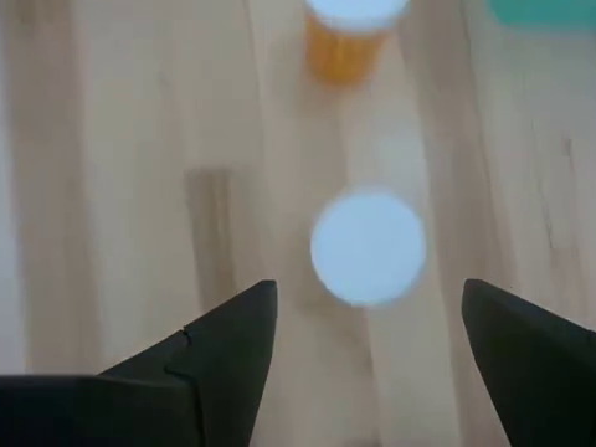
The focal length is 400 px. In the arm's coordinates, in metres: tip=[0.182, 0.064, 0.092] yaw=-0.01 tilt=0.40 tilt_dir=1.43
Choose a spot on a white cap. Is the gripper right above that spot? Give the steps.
White cap: at (369, 235)
Going straight down, the gripper lands at: (351, 276)
Error right in the picture ≈ 0.008 m
Error up in the picture ≈ 0.016 m
Picture right, in the arm's axes = (cos(yaw), sin(yaw)) = (cos(-0.01), sin(-0.01)) = (1.000, -0.010)
Picture up, in the arm's axes = (-sin(yaw), cos(yaw)) = (0.010, 1.000)
Move = error right × picture right + error up × picture up = 0.008 × (1.000, -0.010) + 0.016 × (0.010, 1.000) = (0.008, 0.016) m
New position = tip + move = (0.182, 0.064) + (0.008, 0.016) = (0.190, 0.080) m
Distance to move = √(0.008² + 0.016²) = 0.018 m
Lined up (within 0.02 m)? 0.018 < 0.02, so yes
